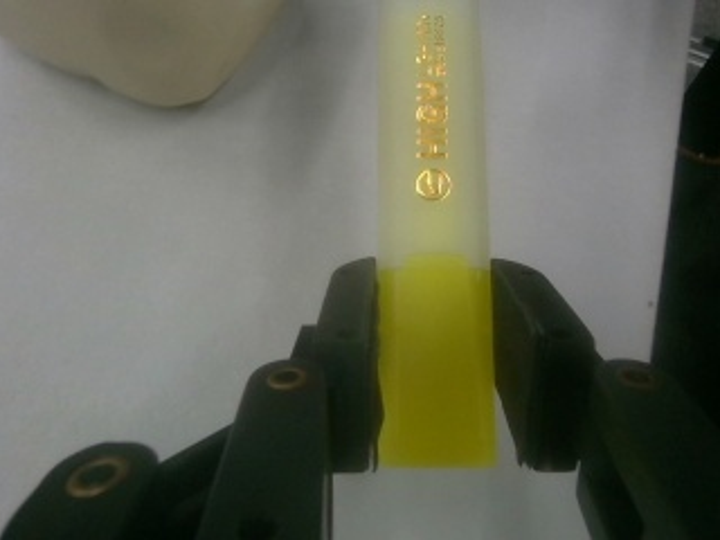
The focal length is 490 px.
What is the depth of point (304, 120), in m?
0.161
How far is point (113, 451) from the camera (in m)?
0.059
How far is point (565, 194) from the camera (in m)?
0.166
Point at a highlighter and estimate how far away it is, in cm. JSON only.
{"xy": [437, 433], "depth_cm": 8.0}
